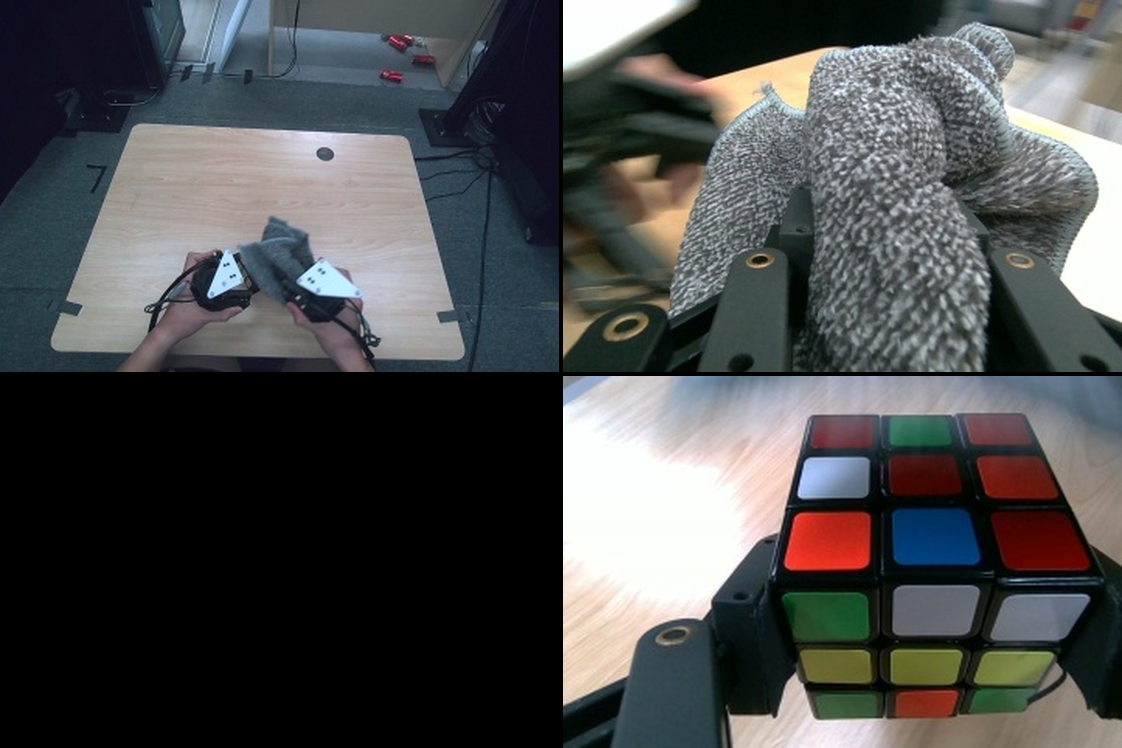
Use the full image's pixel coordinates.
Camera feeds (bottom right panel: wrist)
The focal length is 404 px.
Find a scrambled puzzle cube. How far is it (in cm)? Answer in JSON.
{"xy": [930, 560], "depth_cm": 7.8}
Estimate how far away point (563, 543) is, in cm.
26.0
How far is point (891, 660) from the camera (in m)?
0.091
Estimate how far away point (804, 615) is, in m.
0.082
